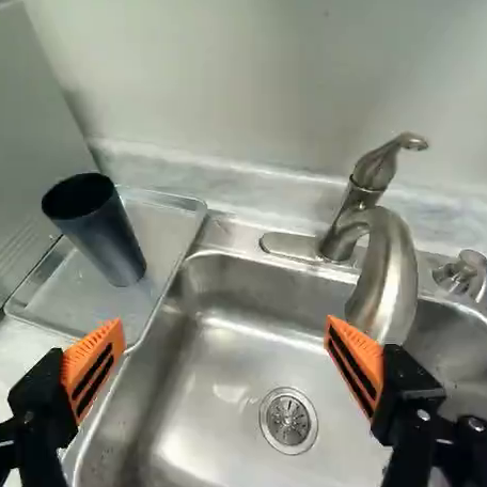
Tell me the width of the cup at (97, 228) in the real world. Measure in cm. Probably around 8.1 centimetres.
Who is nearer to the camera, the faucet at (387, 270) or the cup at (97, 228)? The faucet is nearer.
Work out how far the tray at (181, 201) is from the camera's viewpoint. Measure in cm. The camera is 52.8 centimetres from the tray at (181, 201).
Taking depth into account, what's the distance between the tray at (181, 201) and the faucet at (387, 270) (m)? They're about 0.414 metres apart.
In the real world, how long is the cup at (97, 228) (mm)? Best guess, 176 millimetres.
